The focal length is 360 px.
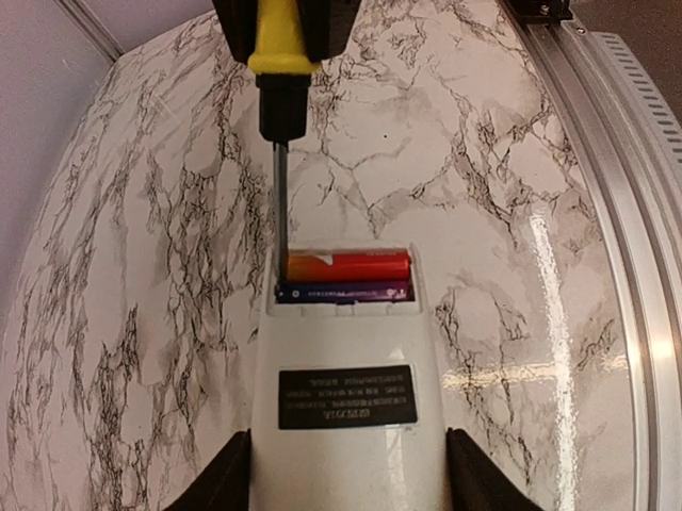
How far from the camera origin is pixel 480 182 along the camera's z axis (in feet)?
0.805

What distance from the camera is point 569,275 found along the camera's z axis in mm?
203

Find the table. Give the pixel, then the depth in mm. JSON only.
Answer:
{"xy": [480, 161], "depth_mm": 252}

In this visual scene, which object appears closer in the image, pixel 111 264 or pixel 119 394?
pixel 119 394

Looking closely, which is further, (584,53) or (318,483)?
(584,53)

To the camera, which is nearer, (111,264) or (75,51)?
(111,264)

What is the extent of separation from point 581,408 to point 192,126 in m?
0.447

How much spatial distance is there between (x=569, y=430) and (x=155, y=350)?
0.309 m

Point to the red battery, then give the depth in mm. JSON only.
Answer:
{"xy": [347, 264], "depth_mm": 122}

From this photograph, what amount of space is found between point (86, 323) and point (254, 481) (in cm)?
33.5

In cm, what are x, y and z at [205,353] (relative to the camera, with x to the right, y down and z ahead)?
(-10.8, 6.9, 25.3)

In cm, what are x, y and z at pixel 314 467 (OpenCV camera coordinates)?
(-0.8, 5.1, 8.0)

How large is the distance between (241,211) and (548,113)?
27.3cm

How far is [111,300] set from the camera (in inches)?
11.97

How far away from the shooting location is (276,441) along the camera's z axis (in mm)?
83

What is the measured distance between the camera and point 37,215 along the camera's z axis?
0.434 meters

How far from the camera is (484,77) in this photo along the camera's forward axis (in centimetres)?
28.3

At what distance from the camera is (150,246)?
0.313m

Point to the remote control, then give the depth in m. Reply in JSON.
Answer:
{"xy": [347, 351], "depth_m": 0.099}

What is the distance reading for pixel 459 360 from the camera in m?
0.205

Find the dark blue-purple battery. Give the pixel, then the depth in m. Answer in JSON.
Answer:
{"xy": [341, 292], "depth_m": 0.117}
